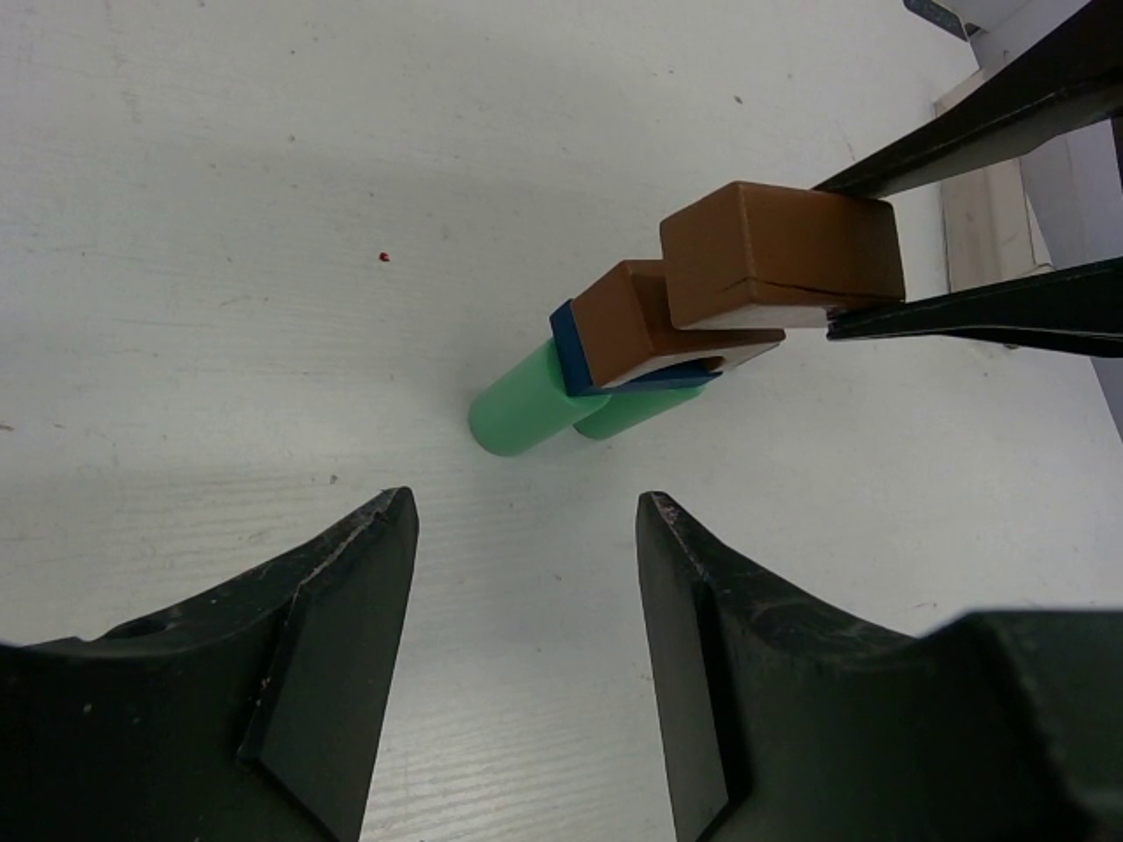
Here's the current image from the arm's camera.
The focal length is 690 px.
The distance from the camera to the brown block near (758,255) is 16.0 cm.
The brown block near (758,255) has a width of 3.5 cm.
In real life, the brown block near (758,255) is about 6.5 cm long.
